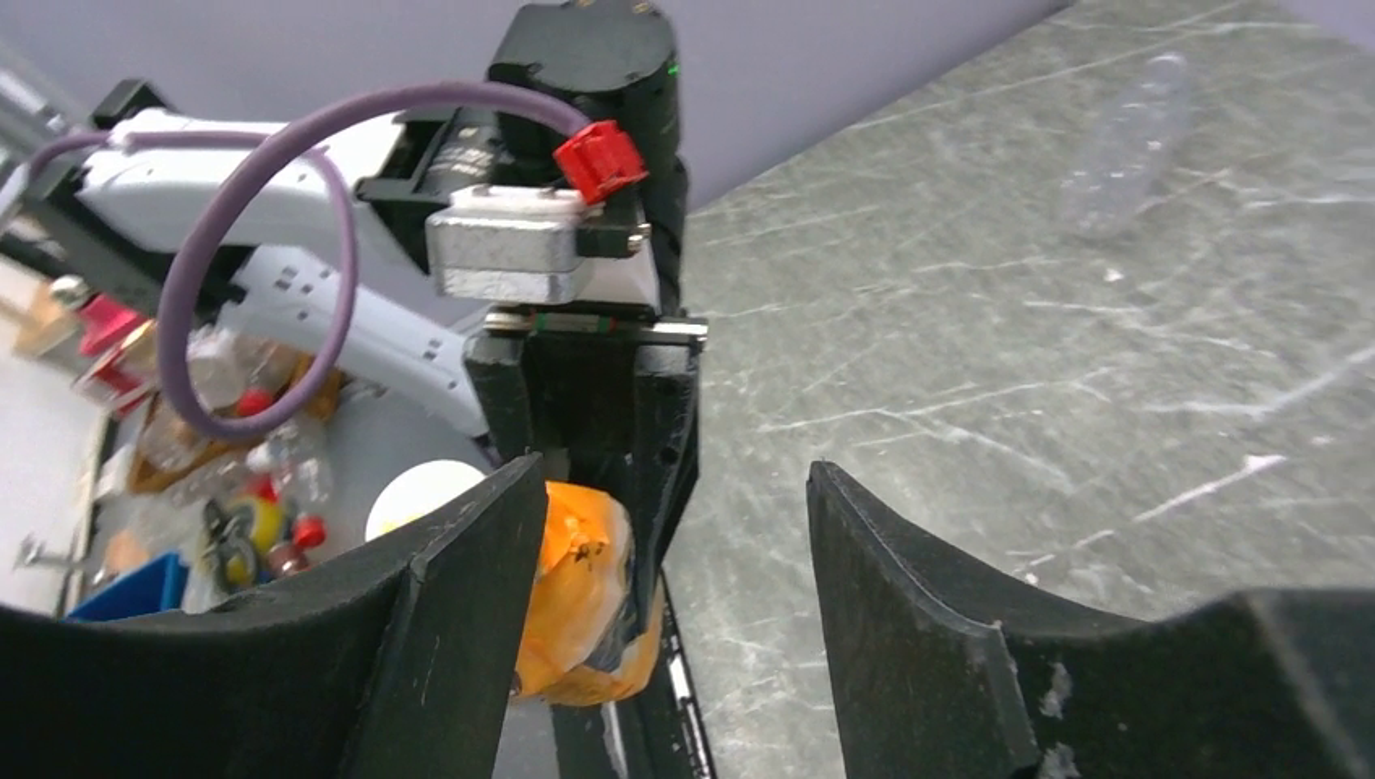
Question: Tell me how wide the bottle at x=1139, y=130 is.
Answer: My estimate is 74 mm.

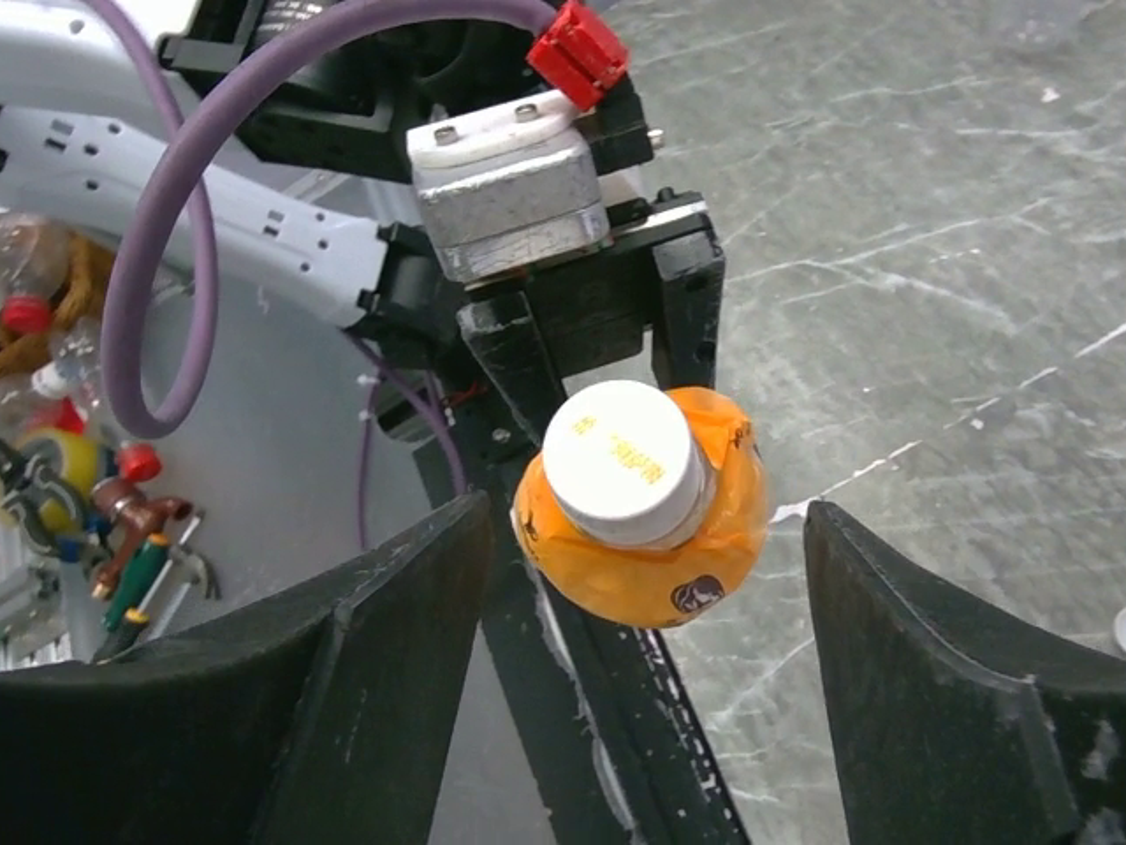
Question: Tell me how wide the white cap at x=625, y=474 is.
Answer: My estimate is 30 mm.

